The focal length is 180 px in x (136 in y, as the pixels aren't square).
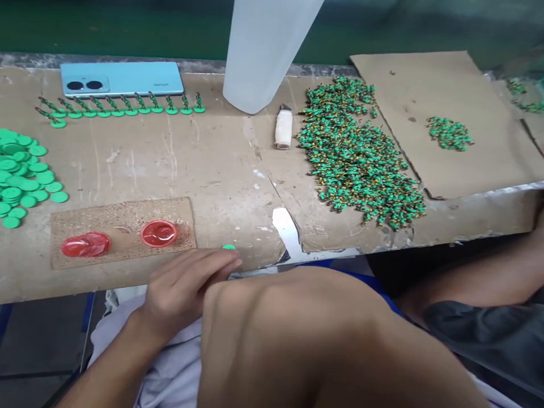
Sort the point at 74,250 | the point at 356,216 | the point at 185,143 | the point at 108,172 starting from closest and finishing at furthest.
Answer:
the point at 74,250, the point at 108,172, the point at 185,143, the point at 356,216

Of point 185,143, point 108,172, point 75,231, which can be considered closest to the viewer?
point 75,231

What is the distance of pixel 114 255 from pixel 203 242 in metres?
0.106

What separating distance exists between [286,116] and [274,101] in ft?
0.152

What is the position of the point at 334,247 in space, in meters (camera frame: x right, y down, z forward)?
(0.082, 0.080, 0.275)

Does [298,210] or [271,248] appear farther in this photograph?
[298,210]

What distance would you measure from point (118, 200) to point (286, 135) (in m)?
0.264

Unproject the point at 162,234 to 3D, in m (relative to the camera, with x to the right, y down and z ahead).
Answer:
(-0.131, 0.049, 0.190)

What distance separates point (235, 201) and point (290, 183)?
8.8 cm

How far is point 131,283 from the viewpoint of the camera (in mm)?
170

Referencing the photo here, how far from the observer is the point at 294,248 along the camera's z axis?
0.834 feet

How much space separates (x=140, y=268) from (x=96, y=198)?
12.8 centimetres

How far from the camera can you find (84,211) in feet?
0.535

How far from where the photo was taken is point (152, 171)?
0.678ft

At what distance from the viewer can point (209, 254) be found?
15.6cm

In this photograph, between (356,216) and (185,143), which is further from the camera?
(356,216)

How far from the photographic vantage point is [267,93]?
25.1 cm

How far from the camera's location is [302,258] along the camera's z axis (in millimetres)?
254

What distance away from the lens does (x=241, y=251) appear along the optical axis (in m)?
0.227

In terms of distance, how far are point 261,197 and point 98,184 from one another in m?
0.216

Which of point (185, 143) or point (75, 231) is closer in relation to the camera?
point (75, 231)

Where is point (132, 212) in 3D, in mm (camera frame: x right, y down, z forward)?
(-170, 14, 183)

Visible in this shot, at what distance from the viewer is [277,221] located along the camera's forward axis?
0.256m
